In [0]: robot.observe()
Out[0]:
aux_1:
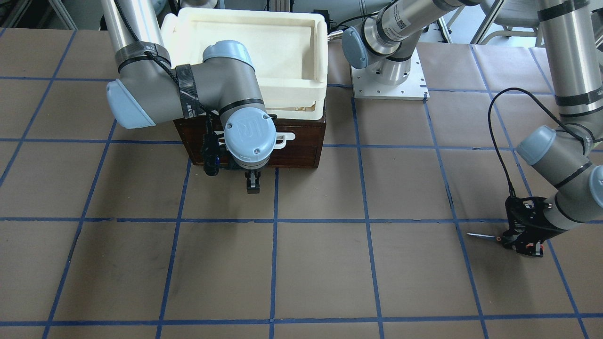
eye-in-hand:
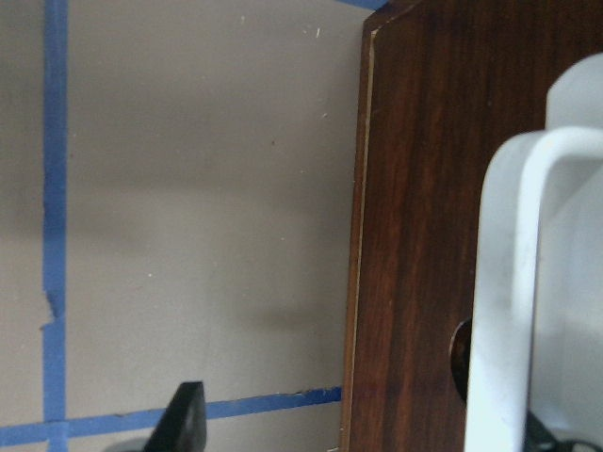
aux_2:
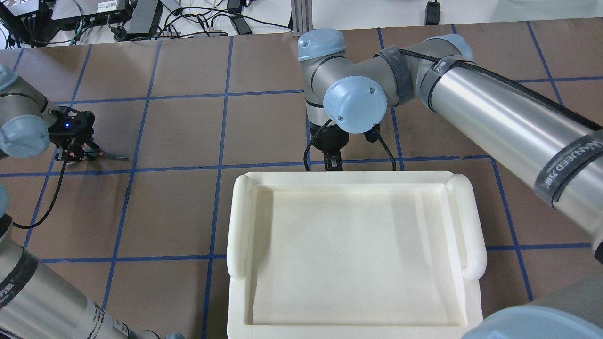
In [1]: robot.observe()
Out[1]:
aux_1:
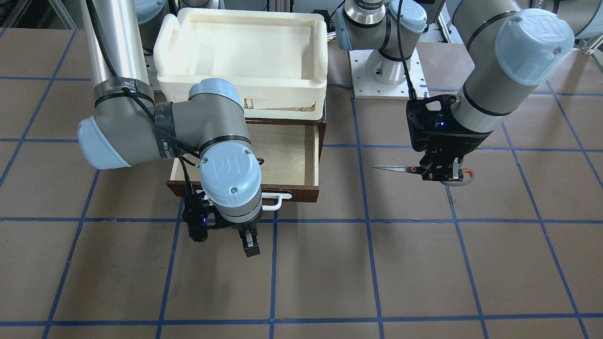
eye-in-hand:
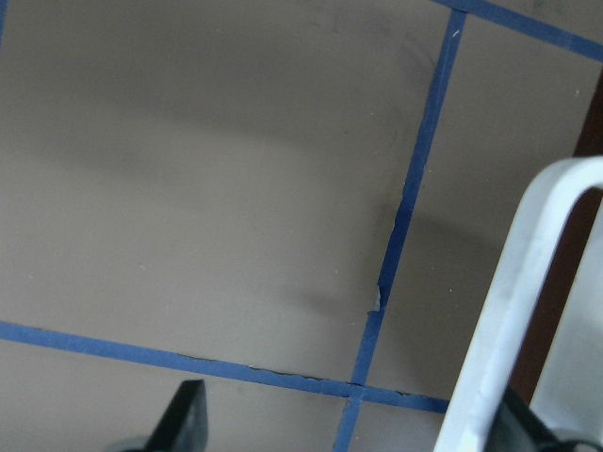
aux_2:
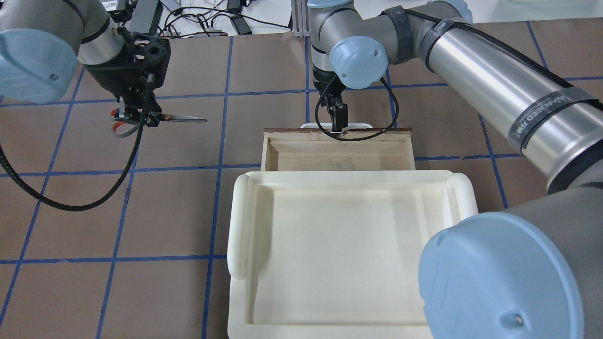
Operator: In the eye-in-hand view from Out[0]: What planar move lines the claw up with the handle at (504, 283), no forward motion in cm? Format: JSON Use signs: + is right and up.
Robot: {"right_cm": 4.1, "up_cm": 4.8}
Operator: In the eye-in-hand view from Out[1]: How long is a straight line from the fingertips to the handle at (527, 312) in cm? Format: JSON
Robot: {"estimate_cm": 7.1}
